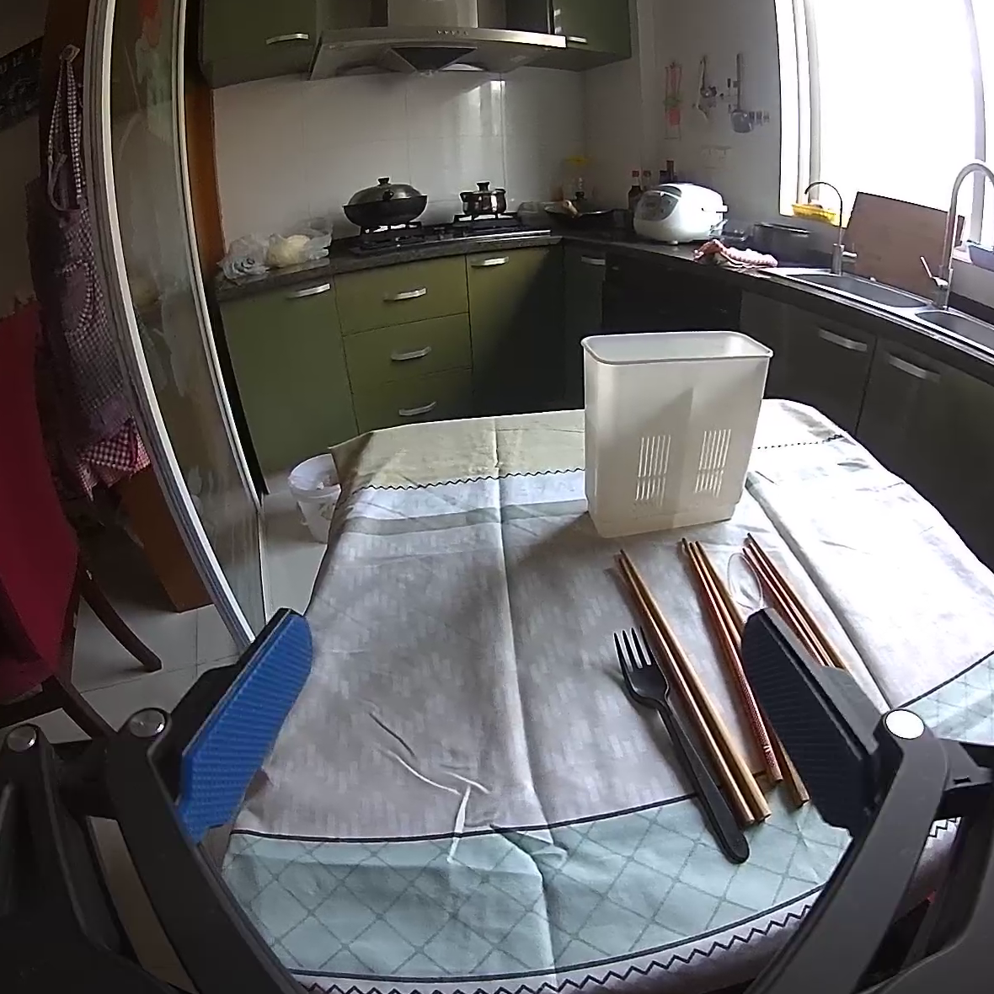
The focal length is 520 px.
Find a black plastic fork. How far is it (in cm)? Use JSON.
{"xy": [648, 685], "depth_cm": 30.2}
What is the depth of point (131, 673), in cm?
105.6
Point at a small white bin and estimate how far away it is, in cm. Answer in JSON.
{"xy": [671, 403], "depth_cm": 37.1}
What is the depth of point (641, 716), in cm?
28.6
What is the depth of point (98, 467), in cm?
93.8
